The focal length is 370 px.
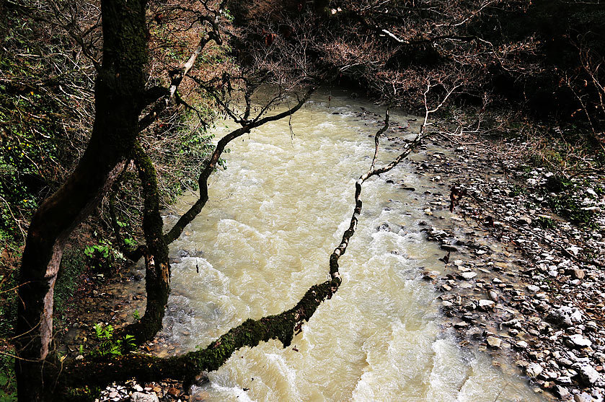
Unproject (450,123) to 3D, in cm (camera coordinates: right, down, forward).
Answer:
(555, -292, 1395)

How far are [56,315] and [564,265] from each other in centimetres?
844

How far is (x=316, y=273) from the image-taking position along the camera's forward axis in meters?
6.78

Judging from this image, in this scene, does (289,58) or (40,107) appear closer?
(40,107)

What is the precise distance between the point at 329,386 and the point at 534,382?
2673mm

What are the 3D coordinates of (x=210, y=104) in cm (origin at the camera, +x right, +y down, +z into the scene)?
(-231, -242, 930)

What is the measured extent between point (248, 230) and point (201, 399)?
12.6 ft

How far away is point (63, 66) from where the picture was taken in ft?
17.2

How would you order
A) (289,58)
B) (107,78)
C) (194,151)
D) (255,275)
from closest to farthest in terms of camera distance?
(107,78)
(255,275)
(194,151)
(289,58)

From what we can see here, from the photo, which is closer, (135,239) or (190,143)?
(135,239)

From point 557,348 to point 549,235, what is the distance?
10.6ft

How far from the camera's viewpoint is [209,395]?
4.67m

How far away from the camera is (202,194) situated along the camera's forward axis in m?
6.04

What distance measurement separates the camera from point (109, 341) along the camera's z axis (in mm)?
4738

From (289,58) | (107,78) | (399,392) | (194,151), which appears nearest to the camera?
(107,78)

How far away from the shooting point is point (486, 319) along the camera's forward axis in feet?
19.1

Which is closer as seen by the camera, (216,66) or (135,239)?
(135,239)

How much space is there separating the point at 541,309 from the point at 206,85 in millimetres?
6547

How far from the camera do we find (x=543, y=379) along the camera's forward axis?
4.87m

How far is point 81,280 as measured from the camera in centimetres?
604

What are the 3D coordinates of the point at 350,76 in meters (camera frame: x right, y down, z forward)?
(2.26, -5.93, 17.69)

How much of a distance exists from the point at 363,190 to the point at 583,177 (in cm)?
560

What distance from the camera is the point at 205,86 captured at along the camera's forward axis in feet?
18.2
